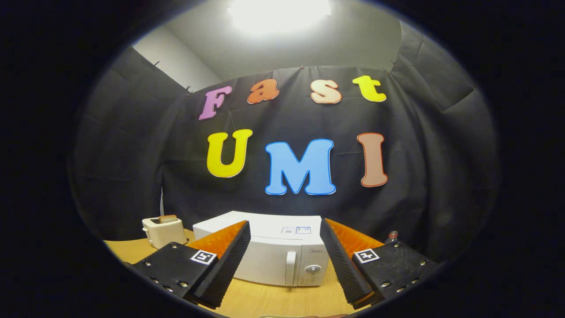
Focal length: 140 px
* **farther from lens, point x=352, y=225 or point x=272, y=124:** point x=272, y=124
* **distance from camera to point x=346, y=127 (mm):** 666
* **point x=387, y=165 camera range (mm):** 587
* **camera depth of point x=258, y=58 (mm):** 1504
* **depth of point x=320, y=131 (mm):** 691
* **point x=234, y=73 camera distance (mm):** 1771
